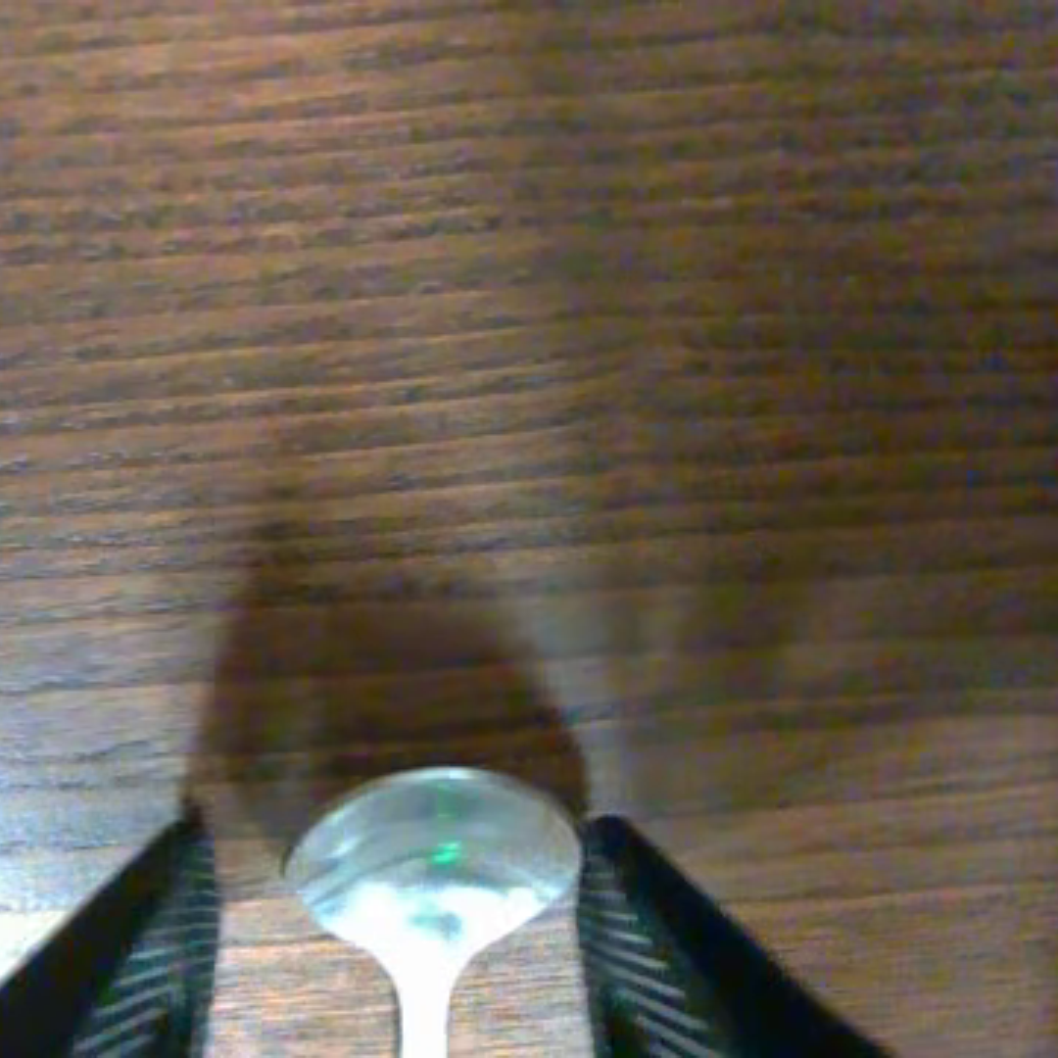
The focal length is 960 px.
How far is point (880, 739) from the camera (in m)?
0.096
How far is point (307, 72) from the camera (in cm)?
7.4
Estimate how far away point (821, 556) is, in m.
0.090
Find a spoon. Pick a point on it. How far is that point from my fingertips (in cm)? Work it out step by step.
Where the fingertips would meet: pixel (395, 869), depth ≈ 9.5 cm
Spoon: pixel (433, 862), depth ≈ 9.1 cm
Ahead = object depth - fingertip depth = 9.1 - 9.5 = -0.4 cm
Right of the fingertips ≈ 0.4 cm
Down from the fingertips ≈ -0.2 cm
Straight-line distance = √(ahead² + right² + down²) = √((-0.4)² + 0.4² + (-0.2)²) = 0.6 cm
